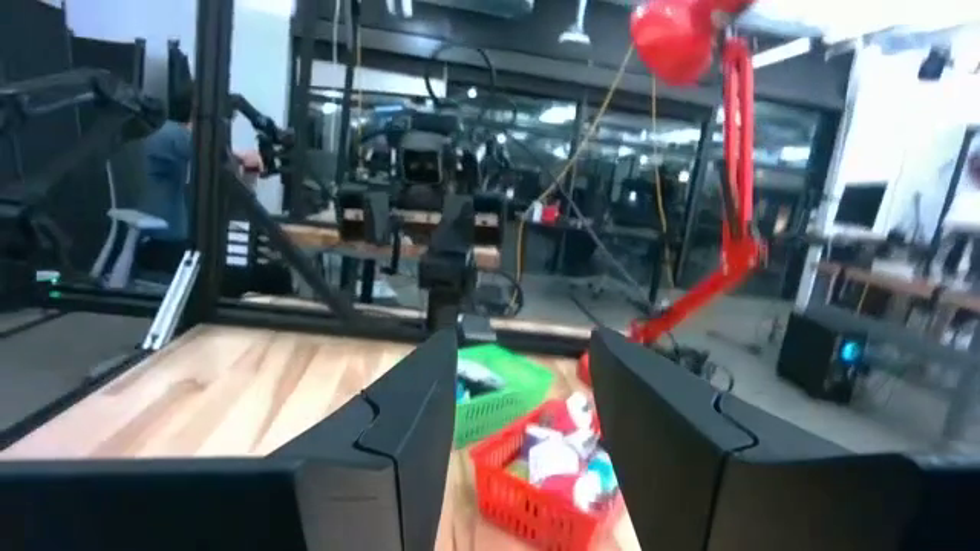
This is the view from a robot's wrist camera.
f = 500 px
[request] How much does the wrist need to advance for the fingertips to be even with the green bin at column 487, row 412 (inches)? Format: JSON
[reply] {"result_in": 13.3}
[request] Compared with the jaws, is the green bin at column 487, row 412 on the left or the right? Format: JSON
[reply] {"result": "left"}
